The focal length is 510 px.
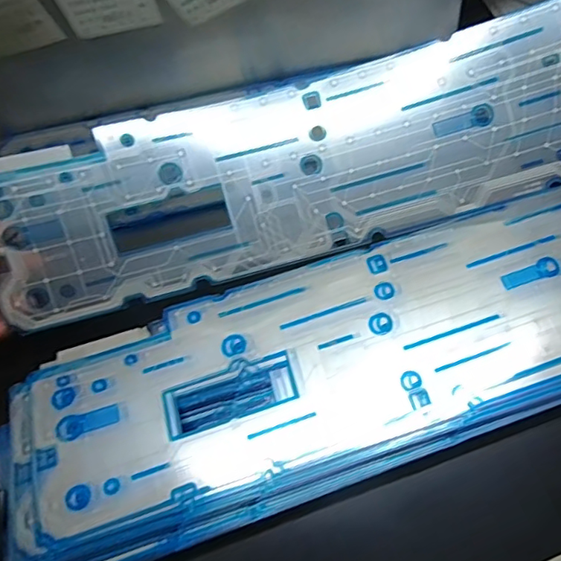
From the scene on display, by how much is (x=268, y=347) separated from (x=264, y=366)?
1.1 cm

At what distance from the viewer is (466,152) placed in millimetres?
308

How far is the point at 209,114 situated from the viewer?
344 millimetres

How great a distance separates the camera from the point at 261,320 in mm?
320

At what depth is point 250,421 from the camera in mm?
296

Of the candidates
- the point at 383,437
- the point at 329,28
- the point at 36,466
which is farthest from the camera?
the point at 329,28

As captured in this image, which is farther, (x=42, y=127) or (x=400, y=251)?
(x=42, y=127)

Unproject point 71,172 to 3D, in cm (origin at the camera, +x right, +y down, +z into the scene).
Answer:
(-12.3, -6.6, 34.4)

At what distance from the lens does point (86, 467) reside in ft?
0.985

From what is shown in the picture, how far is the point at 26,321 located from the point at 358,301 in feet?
0.661

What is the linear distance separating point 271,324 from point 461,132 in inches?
6.65

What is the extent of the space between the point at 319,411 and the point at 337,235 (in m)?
0.112

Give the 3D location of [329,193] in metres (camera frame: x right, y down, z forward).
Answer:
(0.034, -0.057, 0.331)

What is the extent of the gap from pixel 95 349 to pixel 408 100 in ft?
0.805

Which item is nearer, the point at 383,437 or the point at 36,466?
the point at 383,437

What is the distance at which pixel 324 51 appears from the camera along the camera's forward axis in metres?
0.456

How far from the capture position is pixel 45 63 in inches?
16.73

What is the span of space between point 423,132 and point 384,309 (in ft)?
0.380

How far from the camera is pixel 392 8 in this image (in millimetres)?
423

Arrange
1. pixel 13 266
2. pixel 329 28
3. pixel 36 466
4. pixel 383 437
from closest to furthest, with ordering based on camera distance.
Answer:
pixel 383 437, pixel 36 466, pixel 13 266, pixel 329 28

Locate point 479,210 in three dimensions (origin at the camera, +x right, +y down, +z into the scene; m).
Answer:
(0.128, -0.045, 0.310)

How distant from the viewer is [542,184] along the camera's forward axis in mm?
295
